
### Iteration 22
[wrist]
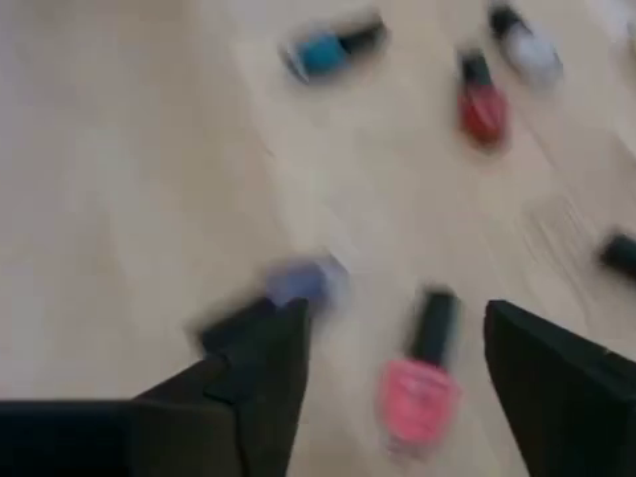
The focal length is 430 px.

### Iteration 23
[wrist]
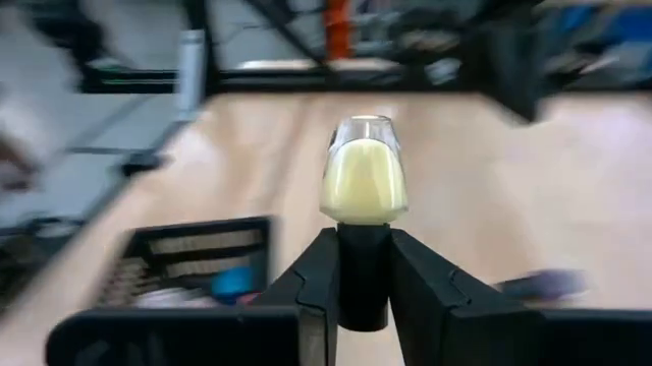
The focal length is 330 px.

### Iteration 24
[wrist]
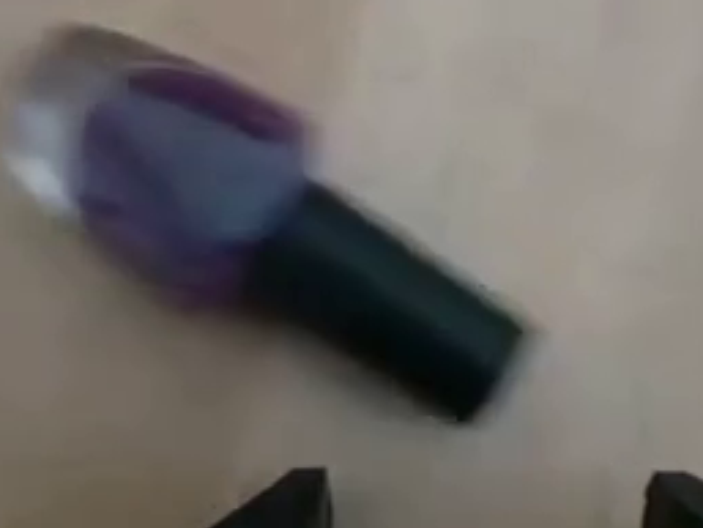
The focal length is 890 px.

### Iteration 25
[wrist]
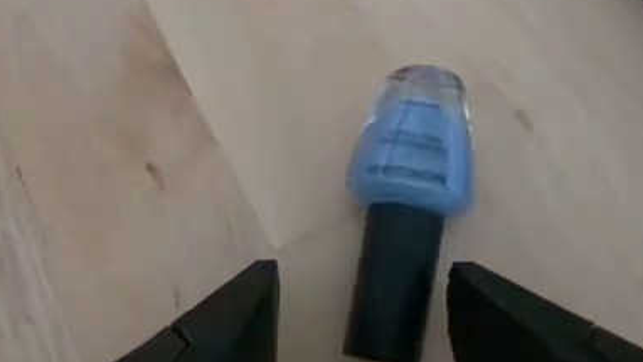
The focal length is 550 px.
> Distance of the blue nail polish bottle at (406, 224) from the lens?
10.4 cm, roughly.
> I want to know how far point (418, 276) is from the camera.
10.4 cm.
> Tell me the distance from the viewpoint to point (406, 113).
Roughly 10.9 cm.
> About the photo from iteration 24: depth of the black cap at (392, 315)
Close to 9.8 cm.
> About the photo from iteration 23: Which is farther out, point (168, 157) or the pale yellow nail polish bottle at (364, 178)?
Point (168, 157) is further away.
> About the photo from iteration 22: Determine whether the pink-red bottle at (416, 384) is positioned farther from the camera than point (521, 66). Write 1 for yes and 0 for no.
0
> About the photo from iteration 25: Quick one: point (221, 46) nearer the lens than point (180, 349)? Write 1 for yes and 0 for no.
0
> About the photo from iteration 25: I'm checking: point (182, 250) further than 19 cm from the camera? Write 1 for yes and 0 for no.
0
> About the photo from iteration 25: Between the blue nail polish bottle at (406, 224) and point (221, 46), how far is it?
approx 6.4 cm
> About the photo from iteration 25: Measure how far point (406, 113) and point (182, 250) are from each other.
~5.6 cm
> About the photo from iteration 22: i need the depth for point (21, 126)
Around 23.4 cm.
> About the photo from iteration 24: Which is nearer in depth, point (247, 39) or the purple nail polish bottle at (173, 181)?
The purple nail polish bottle at (173, 181) is closest.
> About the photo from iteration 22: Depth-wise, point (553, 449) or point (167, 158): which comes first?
Point (553, 449).
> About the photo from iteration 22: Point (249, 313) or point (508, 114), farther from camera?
The more distant is point (508, 114).
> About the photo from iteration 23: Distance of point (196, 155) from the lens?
Around 43.2 cm.
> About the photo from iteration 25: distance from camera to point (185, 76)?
Its depth is about 13.0 cm.
